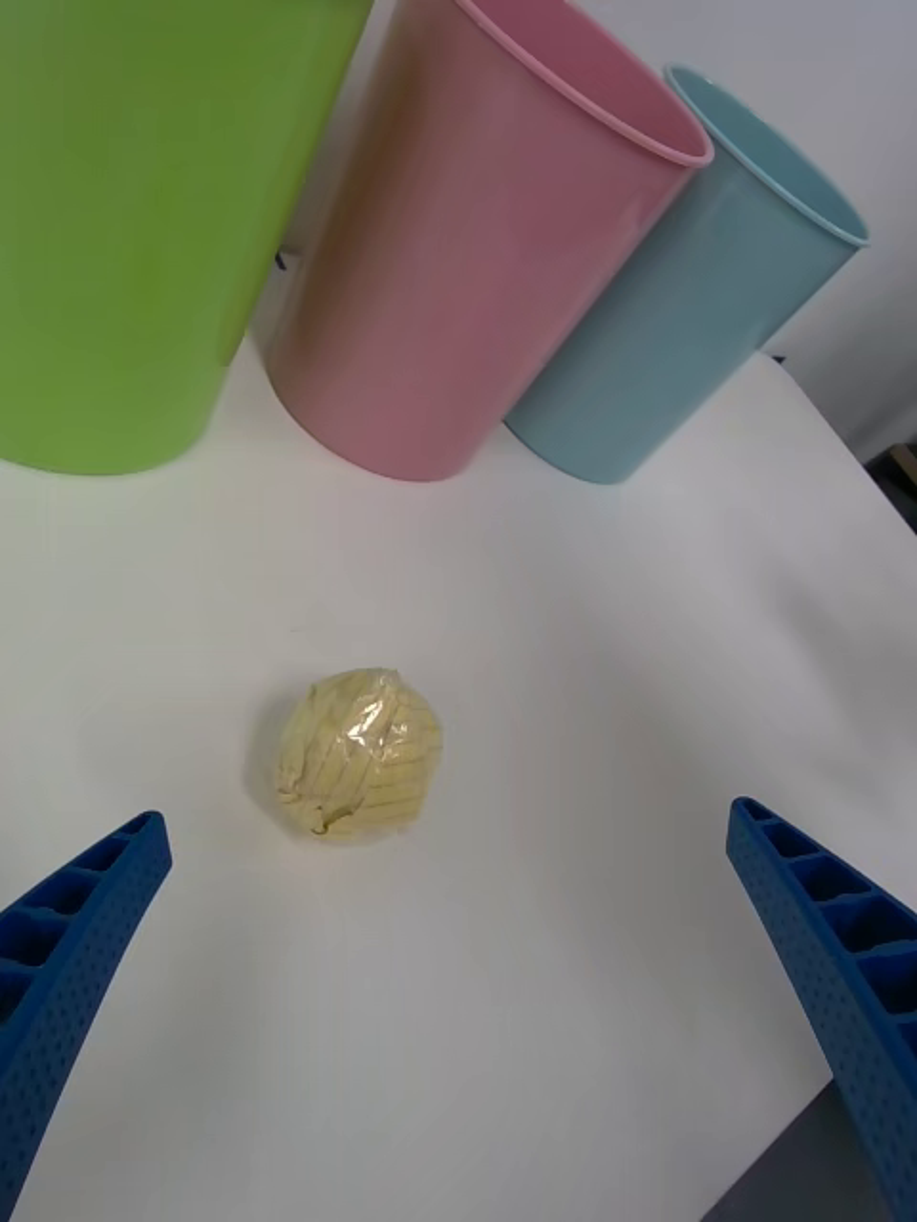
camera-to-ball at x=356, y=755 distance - 10.8 in
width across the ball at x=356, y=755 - 2.5 in
